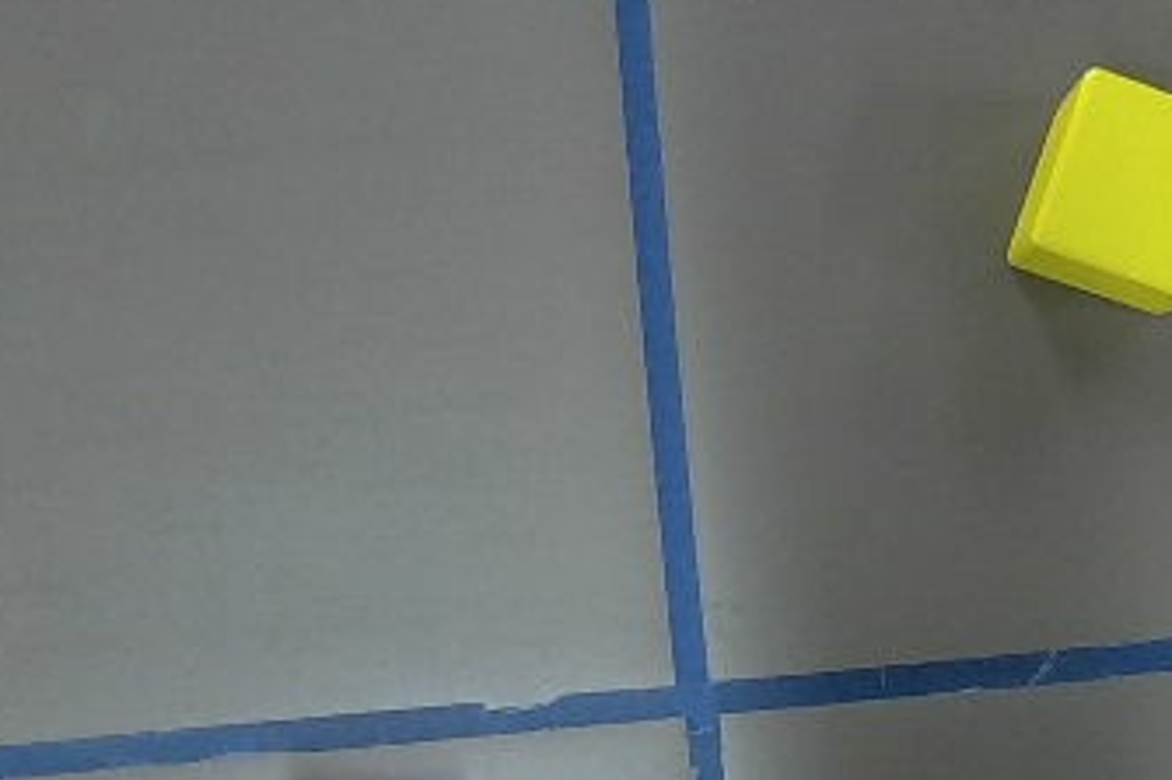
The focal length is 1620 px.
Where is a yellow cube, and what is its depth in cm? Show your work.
Position in the image: (1142, 173)
Opposite edges: (1099, 296), (1169, 94)
Span in pixels = √((1169 - 1099)² + (296 - 94)²) = 214 px
Actual span ≈ 5.6 cm
Distance = focal length · actual span / span in pixels = 1620 · 5.6 / 214 = 42.4 cm
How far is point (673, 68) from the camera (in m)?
0.470
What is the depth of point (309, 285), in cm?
47.1
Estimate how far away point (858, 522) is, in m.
0.477
